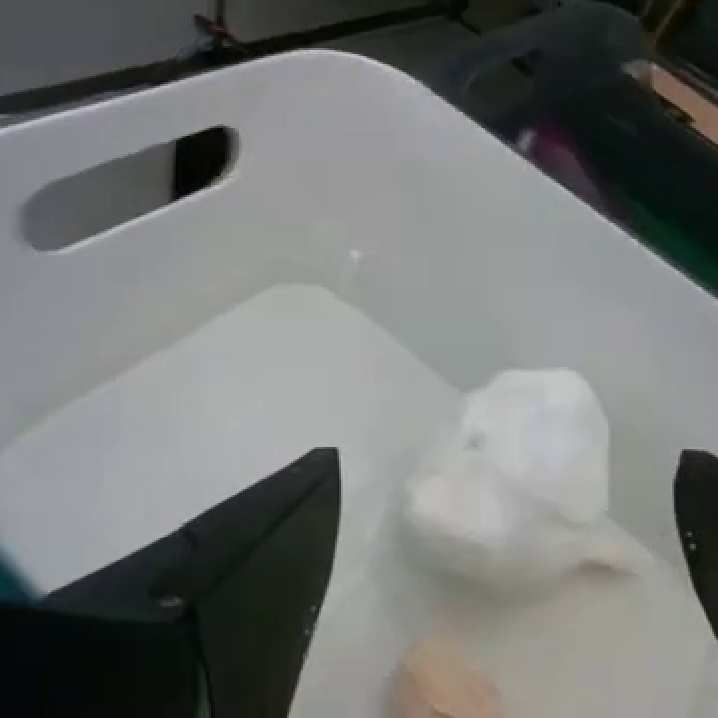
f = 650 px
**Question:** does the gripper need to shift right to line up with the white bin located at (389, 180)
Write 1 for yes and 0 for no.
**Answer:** 0

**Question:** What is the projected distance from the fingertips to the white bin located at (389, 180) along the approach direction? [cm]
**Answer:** around 9.3 cm

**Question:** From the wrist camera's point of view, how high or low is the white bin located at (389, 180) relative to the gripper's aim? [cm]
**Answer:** up by 4.2 cm

